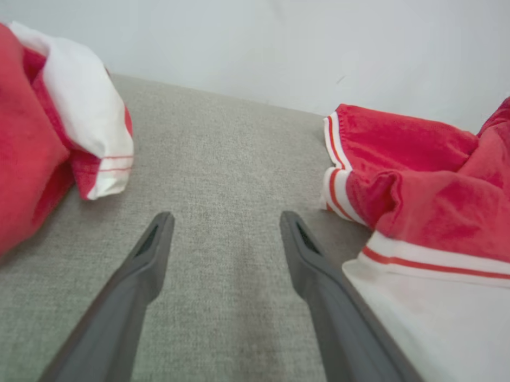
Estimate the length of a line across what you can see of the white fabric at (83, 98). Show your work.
Real span ≈ 2.5 cm
Edge pixels: (58, 110), (113, 85)
Span in the image = √((113 - 58)² + (110 - 85)²) = 60 px
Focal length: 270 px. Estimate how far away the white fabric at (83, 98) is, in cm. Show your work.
Distance = focal length · real span / span in the image = 270 · 2.5 / 60 = 11.2 cm
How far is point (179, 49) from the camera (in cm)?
43.6
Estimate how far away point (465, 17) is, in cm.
43.4
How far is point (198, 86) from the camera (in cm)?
47.9
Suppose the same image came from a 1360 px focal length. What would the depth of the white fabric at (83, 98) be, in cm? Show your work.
Distance = focal length · real span / span in the image = 1360 · 2.5 / 60 = 56.7 cm
